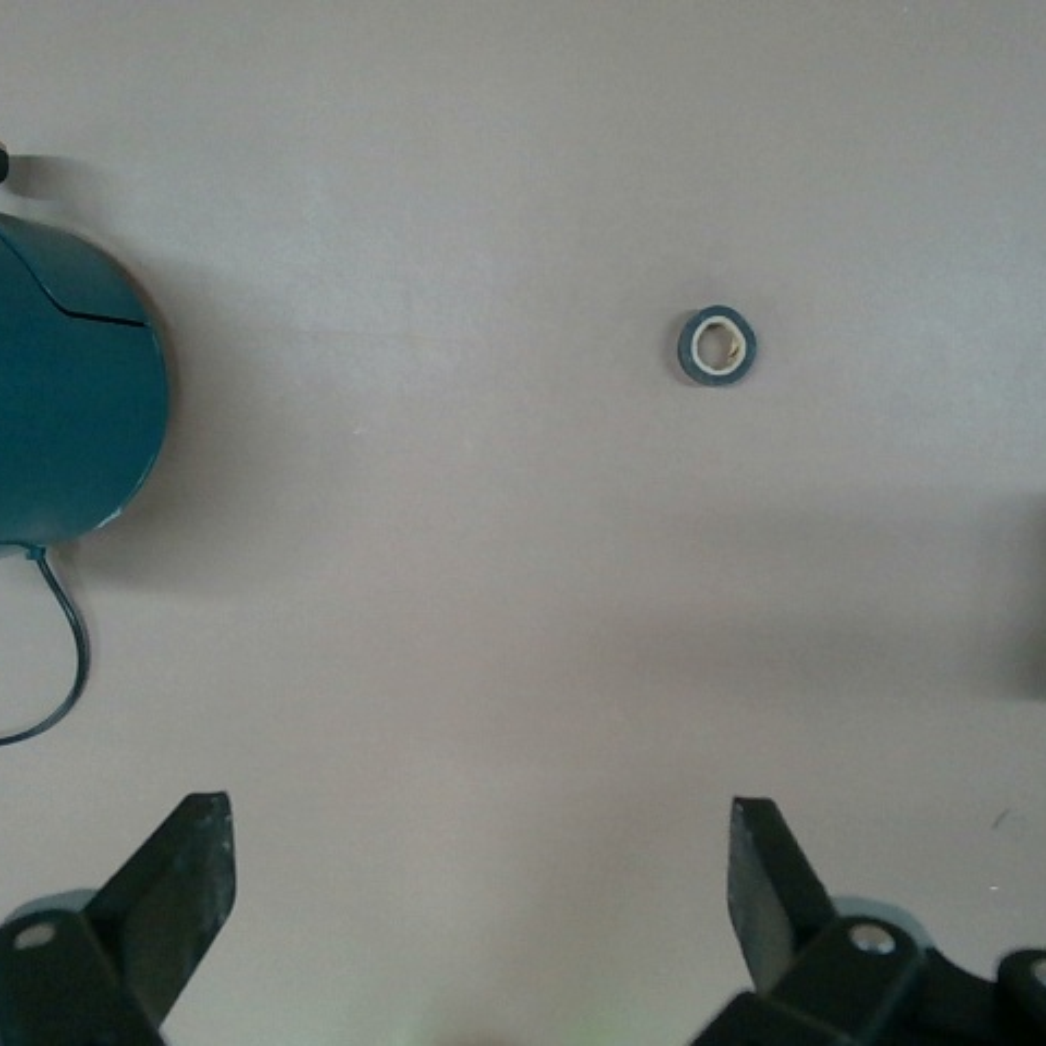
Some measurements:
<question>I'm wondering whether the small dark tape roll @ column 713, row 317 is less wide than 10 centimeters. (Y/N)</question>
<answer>Y</answer>
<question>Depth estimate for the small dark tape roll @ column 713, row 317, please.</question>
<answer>In camera coordinates, the small dark tape roll @ column 713, row 317 has a depth of 58.8 centimeters.</answer>
